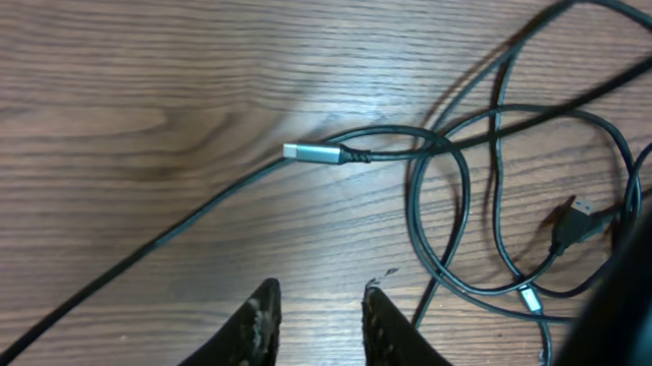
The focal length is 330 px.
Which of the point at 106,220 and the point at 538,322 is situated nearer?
the point at 106,220

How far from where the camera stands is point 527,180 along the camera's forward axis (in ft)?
0.76

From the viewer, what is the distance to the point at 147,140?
19.5 centimetres

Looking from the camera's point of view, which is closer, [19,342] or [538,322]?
[19,342]

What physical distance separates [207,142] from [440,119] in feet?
0.49

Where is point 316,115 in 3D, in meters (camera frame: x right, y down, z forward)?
(-0.007, -0.042, 0.205)

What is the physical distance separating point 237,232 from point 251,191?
2.8cm

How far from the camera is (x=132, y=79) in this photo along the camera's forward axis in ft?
0.62

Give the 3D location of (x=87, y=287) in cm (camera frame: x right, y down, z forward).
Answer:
(-15.0, 6.4, 20.4)

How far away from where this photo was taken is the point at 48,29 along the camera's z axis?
0.18 meters

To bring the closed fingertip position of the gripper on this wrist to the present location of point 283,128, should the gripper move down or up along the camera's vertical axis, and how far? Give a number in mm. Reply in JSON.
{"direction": "up", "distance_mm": 68}

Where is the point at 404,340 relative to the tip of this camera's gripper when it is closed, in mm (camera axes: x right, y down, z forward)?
(16, -4, -33)

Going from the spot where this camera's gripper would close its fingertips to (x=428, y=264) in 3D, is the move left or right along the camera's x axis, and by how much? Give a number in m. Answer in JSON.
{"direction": "right", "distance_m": 0.071}

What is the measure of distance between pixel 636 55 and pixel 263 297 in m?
0.29

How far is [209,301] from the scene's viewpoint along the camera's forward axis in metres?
0.22

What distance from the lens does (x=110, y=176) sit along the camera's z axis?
7.69 inches

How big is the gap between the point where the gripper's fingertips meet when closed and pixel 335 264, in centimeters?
12.9

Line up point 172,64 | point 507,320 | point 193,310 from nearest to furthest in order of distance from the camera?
point 172,64
point 193,310
point 507,320

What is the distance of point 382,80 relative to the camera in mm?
206

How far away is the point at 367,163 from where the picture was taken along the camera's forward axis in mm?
214

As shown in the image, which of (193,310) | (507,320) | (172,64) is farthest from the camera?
(507,320)

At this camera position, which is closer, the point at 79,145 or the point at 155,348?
the point at 79,145

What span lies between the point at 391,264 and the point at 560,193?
13.3 centimetres

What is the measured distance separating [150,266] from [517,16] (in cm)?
28.3

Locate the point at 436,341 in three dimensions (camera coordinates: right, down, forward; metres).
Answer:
(0.081, 0.116, 0.243)

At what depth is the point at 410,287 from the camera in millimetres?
232

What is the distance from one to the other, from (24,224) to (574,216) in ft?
1.16
